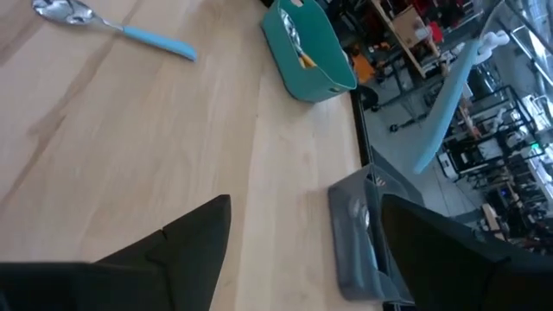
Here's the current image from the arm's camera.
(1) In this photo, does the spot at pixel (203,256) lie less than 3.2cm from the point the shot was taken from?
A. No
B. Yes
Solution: A
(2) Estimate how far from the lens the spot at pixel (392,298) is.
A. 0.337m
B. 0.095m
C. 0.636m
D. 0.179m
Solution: A
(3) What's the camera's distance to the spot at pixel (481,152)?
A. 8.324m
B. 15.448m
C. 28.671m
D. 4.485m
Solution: D
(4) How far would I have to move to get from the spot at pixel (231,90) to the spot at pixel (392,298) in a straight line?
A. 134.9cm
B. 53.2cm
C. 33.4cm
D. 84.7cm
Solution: C
